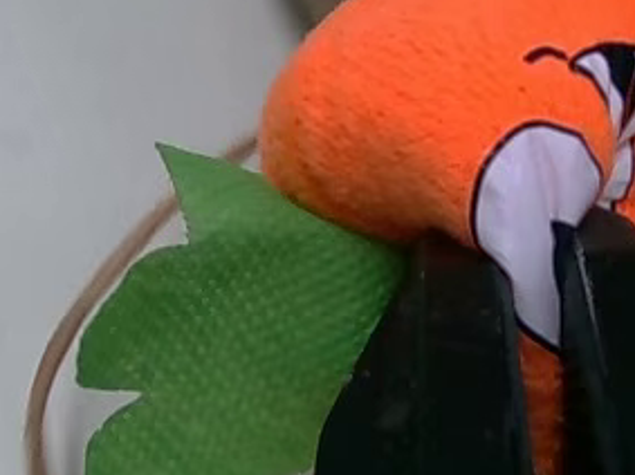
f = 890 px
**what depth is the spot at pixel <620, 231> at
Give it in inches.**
~3.2 inches

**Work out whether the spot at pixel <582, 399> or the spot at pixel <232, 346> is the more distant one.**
the spot at pixel <232, 346>

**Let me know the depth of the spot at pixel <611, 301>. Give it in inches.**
~2.9 inches

